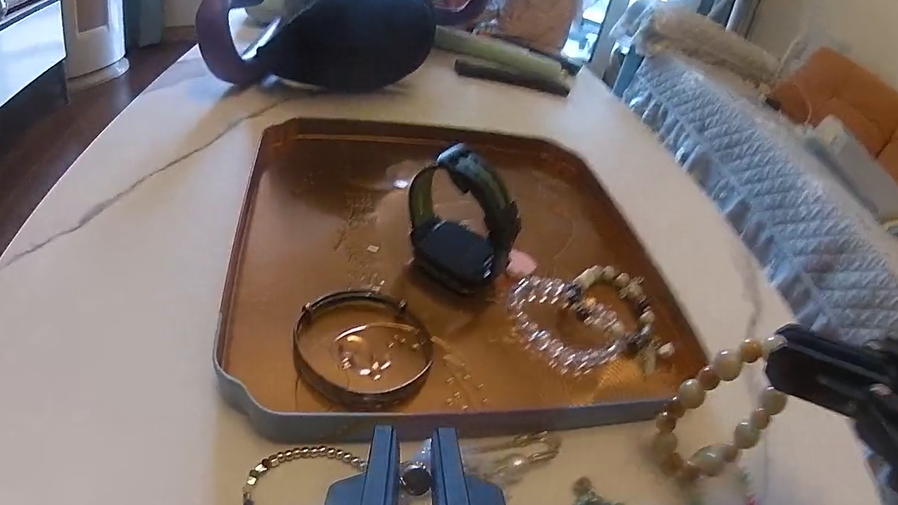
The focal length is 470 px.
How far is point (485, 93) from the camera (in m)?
0.48
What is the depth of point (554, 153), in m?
0.37
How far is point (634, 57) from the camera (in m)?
1.38
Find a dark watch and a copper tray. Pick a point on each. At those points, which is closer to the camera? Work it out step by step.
Dark watch: pixel (462, 258), depth ≈ 24.5 cm
Copper tray: pixel (326, 216), depth ≈ 27.5 cm
Compare the depths: 24.5 < 27.5
Closer to the camera: dark watch
